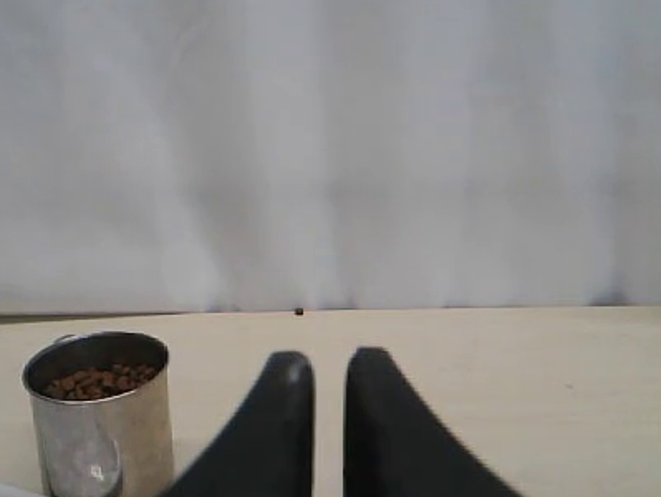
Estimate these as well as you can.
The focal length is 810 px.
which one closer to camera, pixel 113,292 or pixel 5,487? Pixel 5,487
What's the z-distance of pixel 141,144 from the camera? 67.8 cm
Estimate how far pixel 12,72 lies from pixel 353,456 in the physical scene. 62.7 cm
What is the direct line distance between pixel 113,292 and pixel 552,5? 44.0 cm
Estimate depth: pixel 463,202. 71.0 cm
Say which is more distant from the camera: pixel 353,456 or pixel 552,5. Pixel 552,5
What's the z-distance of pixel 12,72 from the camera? 64.8 cm
